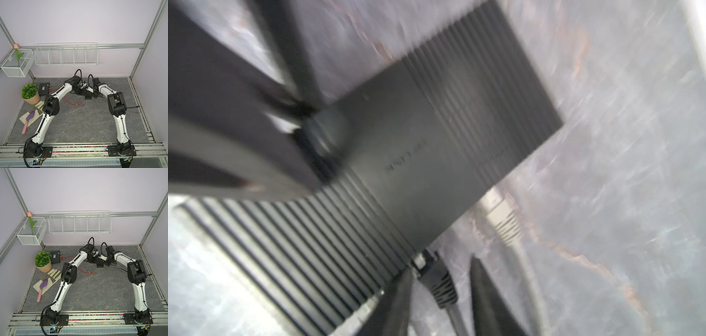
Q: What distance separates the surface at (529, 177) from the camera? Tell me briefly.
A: The camera is separated from the surface at (529, 177) by 11.7 centimeters.
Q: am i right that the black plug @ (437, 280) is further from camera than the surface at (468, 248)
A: Nope
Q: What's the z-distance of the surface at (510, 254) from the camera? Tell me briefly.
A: The camera sees the surface at (510, 254) at a depth of 11.6 centimeters.
